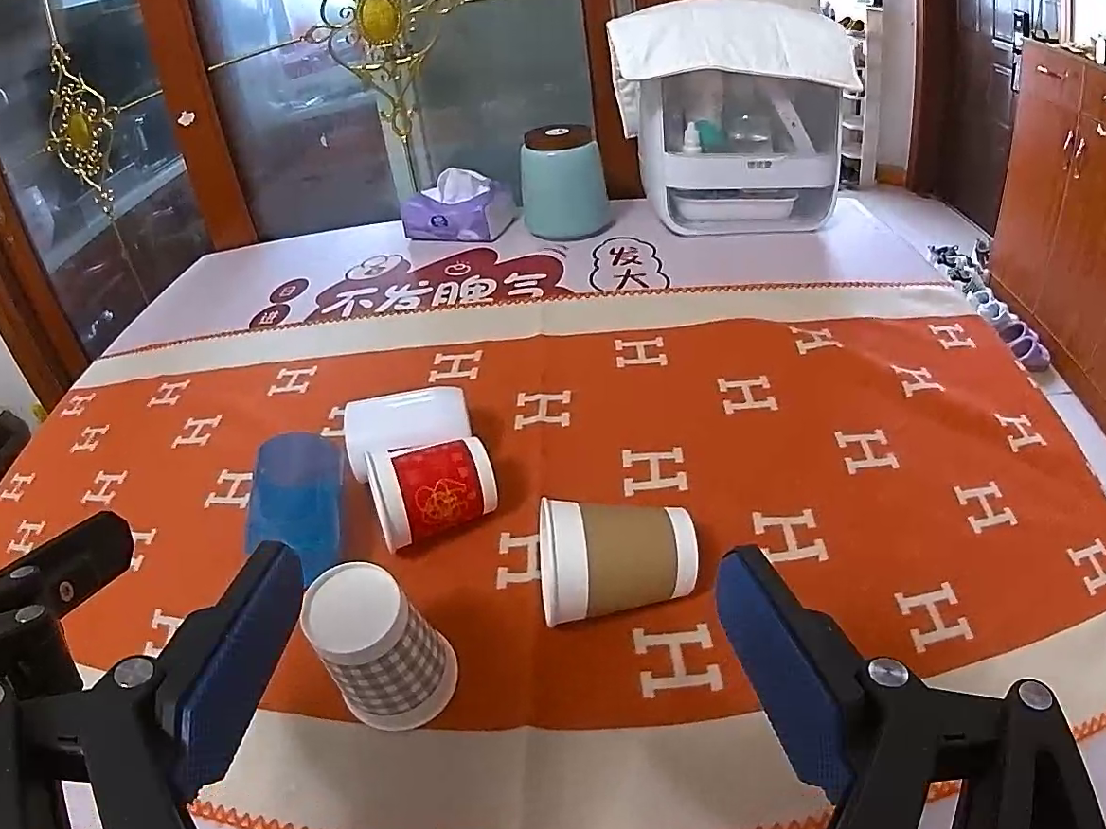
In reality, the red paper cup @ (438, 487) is 8 cm wide.
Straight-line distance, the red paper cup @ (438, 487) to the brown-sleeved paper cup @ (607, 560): 12 cm.
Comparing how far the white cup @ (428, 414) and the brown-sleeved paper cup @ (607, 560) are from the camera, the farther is the white cup.
